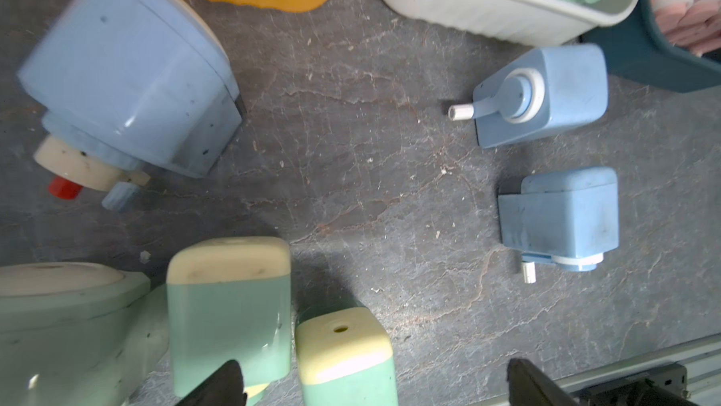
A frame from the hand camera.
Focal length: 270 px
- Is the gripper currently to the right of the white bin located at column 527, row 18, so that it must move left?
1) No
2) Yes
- 1
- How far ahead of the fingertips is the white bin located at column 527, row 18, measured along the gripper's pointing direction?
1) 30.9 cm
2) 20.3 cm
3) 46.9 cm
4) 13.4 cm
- 2
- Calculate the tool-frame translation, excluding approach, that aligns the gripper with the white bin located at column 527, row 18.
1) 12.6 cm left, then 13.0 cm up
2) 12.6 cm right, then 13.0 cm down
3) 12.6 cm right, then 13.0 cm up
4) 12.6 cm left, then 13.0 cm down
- 3
